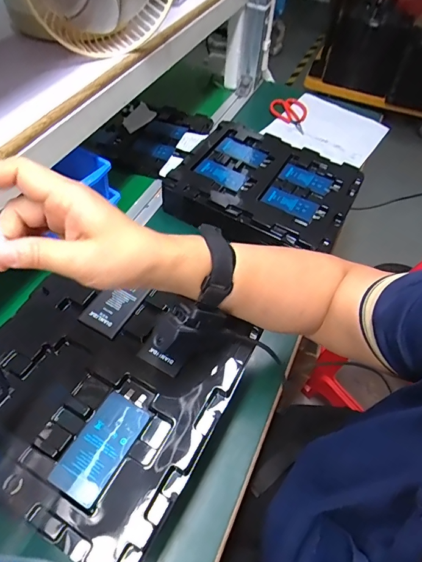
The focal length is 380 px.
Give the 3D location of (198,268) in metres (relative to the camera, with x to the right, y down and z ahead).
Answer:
(-0.010, -0.010, 0.296)

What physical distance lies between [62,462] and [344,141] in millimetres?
952

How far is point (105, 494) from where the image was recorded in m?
0.294

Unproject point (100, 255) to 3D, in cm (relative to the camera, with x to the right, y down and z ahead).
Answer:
(-7.6, -1.8, 25.9)

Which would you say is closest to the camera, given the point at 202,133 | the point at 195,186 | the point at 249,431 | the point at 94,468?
the point at 94,468

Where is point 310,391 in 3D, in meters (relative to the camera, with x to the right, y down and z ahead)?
(0.318, 0.353, 1.216)

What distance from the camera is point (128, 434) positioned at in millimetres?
322

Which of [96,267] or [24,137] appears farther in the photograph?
[24,137]

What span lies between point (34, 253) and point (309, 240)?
399mm

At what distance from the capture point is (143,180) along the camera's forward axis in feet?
2.309

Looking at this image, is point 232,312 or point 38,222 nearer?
point 38,222

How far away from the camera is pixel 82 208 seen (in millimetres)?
253

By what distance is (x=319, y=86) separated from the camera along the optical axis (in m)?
1.971

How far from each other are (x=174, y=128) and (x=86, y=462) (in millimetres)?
659

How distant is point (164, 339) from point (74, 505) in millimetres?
141

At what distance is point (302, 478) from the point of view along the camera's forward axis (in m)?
0.349

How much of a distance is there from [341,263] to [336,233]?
0.712 ft

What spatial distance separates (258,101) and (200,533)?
2.811 ft

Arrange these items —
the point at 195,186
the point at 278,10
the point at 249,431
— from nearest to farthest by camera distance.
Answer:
the point at 249,431 → the point at 195,186 → the point at 278,10

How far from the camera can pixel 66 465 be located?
0.304m

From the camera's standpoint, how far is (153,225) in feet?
2.185

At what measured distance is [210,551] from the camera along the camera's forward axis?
1.254ft

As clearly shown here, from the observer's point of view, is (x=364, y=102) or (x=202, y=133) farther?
(x=364, y=102)
